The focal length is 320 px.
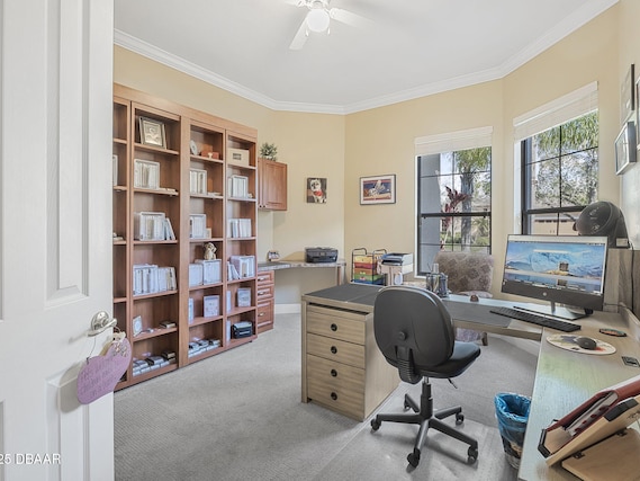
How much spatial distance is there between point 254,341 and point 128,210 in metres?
1.92

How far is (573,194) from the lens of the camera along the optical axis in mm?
2896

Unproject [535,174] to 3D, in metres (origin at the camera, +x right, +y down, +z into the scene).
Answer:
(2.27, -0.70, 3.27)

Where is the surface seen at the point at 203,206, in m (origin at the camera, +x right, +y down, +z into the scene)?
(-1.28, -0.37, 3.54)

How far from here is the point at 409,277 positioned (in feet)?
13.9

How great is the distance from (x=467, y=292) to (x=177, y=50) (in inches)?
157

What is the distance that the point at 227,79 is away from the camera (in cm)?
394

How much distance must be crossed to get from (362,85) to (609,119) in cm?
259

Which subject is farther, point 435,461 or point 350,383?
point 350,383

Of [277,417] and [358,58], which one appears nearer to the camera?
[277,417]

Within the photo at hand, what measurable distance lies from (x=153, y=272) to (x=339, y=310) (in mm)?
1756

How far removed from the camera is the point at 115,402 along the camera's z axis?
2.39m

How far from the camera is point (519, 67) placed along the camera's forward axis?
330 centimetres

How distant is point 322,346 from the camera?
7.42 ft

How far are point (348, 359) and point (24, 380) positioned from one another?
171 centimetres

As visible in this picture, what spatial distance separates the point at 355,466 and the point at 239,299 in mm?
2391

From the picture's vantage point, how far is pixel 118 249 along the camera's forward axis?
271 cm

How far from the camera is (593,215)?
6.36ft

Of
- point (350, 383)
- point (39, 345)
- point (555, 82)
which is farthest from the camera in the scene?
point (555, 82)

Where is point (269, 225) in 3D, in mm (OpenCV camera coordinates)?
(-722, -212, 4603)

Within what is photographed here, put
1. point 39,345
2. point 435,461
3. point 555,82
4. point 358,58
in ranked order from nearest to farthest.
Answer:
point 39,345 < point 435,461 < point 555,82 < point 358,58

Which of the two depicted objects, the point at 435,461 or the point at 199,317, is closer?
the point at 435,461

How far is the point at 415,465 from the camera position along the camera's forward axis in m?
1.69
